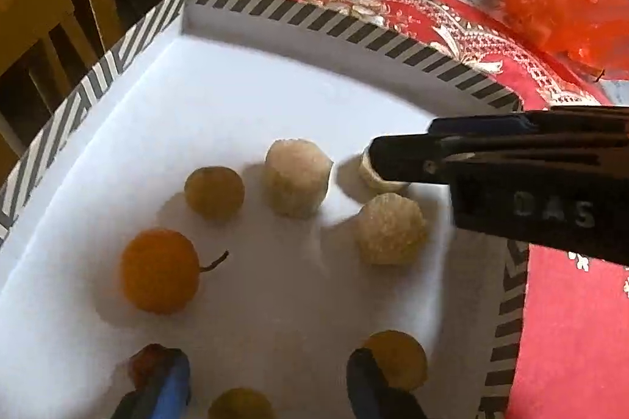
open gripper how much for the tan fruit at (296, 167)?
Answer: 2.9 cm.
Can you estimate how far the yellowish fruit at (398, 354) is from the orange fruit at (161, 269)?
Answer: 9.5 cm.
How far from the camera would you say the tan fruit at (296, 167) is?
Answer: 16.2 cm.
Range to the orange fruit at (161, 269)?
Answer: 13.3 cm.
